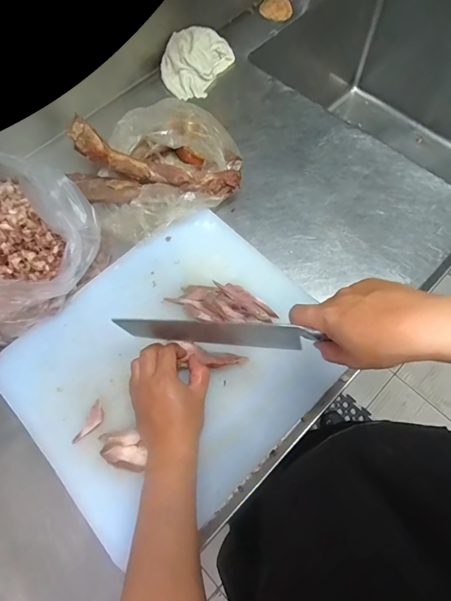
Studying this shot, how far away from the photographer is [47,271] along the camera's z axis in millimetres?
515

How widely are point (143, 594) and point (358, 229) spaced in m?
0.54

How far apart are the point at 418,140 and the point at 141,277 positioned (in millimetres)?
990

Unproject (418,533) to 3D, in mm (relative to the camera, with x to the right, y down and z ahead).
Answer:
(118, 142, 218)

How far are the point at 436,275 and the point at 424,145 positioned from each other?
2.389ft

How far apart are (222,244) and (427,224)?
33.8 centimetres

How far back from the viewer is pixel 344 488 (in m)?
0.28

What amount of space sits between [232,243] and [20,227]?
1.027ft

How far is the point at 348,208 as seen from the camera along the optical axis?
596 millimetres

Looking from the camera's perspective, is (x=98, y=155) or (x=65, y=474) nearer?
(x=65, y=474)

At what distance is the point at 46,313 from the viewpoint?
504 millimetres

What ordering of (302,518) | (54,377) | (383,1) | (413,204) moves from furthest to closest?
(383,1), (413,204), (54,377), (302,518)

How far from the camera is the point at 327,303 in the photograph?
1.084 feet

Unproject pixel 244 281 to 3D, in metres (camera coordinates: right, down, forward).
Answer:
(0.027, -0.027, 0.522)

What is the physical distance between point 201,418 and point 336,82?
47.70 inches

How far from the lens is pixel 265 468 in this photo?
451 millimetres

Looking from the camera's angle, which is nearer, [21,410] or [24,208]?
[21,410]

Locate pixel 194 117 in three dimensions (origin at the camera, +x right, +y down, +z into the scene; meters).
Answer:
(-0.057, -0.332, 0.646)

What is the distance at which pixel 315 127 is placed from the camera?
0.66 m

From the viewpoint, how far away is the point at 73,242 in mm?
484

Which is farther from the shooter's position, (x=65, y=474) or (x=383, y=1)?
(x=383, y=1)

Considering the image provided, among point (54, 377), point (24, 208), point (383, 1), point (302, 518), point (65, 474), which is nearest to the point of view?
point (302, 518)

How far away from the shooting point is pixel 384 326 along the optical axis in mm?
293
